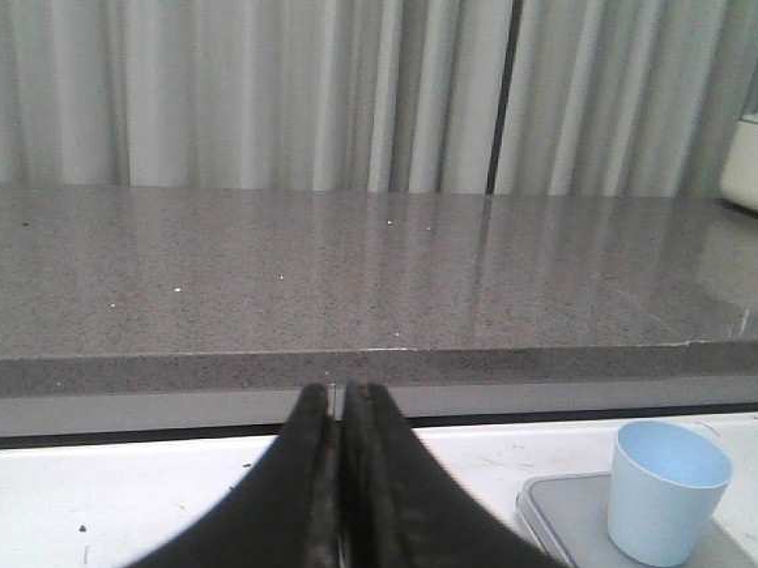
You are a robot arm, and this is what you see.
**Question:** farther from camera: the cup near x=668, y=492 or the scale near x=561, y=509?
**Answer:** Of the cup near x=668, y=492 and the scale near x=561, y=509, the one farther from the camera is the scale.

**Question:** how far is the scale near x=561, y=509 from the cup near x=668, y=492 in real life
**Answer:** The cup near x=668, y=492 and the scale near x=561, y=509 sit about 10.2 cm from each other.

